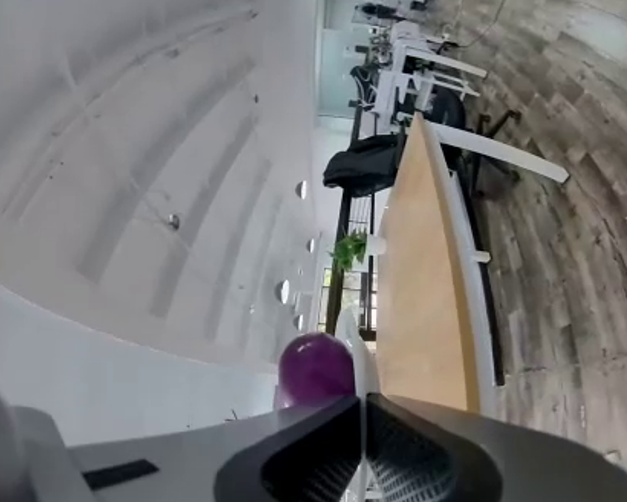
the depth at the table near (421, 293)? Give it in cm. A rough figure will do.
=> It's 50 cm away.
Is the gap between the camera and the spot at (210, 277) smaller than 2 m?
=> no
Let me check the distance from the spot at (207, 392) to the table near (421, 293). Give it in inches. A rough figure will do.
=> I get 200 in.
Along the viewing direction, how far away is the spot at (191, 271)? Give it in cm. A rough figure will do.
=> Somewhere near 400 cm.
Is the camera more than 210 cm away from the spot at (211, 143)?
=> yes
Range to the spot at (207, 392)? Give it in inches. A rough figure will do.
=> That's 160 in.
